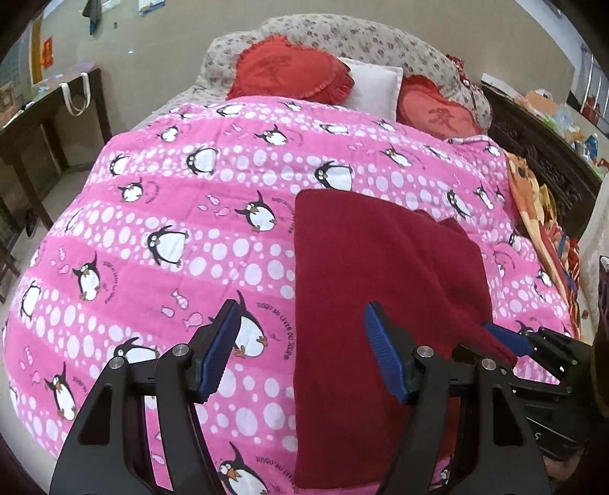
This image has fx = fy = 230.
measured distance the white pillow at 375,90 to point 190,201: 0.73 m
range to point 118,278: 0.20 m
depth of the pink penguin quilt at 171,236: 0.24 m
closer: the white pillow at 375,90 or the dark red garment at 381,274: The dark red garment
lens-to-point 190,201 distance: 0.27 m
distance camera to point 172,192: 0.27 m
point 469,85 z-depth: 0.68 m
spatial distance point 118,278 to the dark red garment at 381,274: 0.26 m
